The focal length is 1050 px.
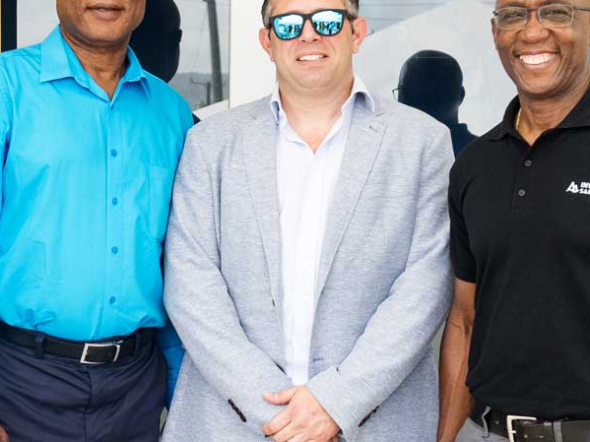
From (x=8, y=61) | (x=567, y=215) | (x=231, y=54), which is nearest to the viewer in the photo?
(x=567, y=215)

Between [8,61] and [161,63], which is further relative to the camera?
[161,63]

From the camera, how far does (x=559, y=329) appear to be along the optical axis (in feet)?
6.90

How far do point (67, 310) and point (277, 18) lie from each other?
834 millimetres

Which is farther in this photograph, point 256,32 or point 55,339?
point 256,32

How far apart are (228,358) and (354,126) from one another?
62 cm

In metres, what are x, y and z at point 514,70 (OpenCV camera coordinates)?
(0.46, -0.32, 2.24)

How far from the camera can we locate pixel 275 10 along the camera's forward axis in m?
2.47

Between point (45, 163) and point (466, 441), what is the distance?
115 centimetres

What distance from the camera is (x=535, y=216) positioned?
7.01 ft

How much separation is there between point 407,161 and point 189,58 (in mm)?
1149

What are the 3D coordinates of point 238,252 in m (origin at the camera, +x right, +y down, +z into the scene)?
(-0.13, 0.07, 2.40)

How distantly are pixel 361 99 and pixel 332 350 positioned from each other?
1.97 feet

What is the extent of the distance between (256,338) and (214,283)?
158mm

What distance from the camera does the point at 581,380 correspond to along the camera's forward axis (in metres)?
2.08

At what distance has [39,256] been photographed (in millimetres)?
2446

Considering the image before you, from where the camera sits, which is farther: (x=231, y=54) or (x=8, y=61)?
(x=231, y=54)

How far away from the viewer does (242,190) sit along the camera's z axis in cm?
242

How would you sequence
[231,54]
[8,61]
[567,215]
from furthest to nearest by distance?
[231,54], [8,61], [567,215]

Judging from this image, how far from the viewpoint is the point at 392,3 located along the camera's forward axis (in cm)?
335

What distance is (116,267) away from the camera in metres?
2.48

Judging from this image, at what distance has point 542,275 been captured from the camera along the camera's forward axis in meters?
2.13

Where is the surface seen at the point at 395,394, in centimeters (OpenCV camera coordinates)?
(23, 40, 243)
